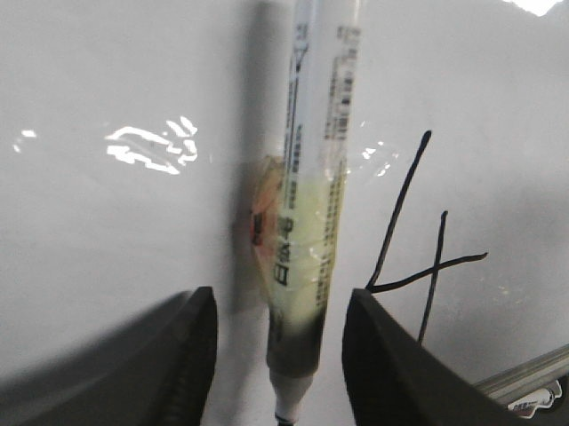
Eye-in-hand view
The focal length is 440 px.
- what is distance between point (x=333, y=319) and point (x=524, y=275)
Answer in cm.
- 13.5 cm.
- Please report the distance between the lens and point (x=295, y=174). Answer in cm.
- 9.5 cm.
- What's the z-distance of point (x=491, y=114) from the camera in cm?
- 17.0 cm.
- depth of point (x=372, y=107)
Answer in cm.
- 13.4 cm.
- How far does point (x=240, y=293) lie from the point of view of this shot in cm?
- 12.6 cm.
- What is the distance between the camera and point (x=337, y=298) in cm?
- 14.8 cm.
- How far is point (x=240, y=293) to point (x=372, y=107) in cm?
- 6.8 cm.
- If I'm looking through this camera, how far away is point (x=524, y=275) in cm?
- 23.1 cm.
